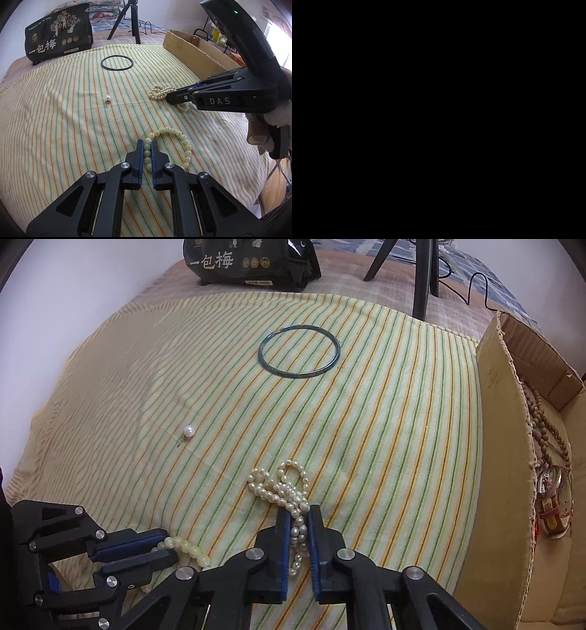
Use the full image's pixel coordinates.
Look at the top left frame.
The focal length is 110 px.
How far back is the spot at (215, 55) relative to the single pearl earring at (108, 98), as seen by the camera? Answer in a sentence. The difference in camera distance, the spot at (215, 55) minus the single pearl earring at (108, 98), is 15.5 cm.
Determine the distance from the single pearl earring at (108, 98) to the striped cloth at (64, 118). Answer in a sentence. The estimated distance from the striped cloth at (64, 118) to the single pearl earring at (108, 98) is 6.8 cm.
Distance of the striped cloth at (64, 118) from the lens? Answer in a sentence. The photo places the striped cloth at (64, 118) at a depth of 11.9 cm.
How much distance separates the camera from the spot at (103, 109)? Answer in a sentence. The camera sees the spot at (103, 109) at a depth of 14.0 cm.
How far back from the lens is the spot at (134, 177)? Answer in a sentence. The estimated depth of the spot at (134, 177) from the camera is 6.7 cm.
